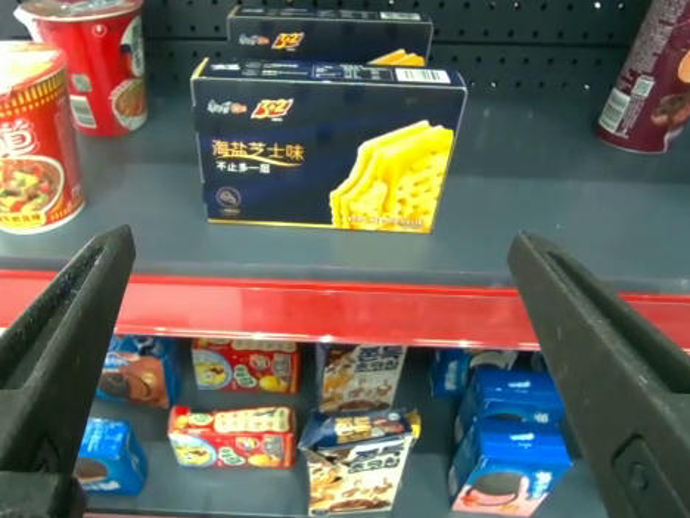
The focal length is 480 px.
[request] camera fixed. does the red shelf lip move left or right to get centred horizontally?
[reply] Right.
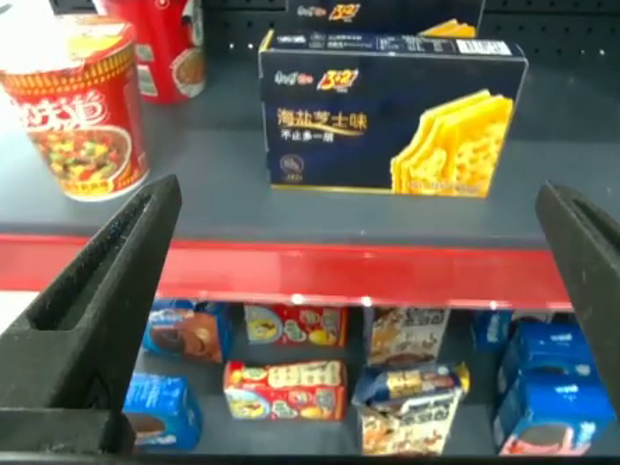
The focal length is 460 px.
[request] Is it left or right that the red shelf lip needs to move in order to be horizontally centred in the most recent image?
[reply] Left.
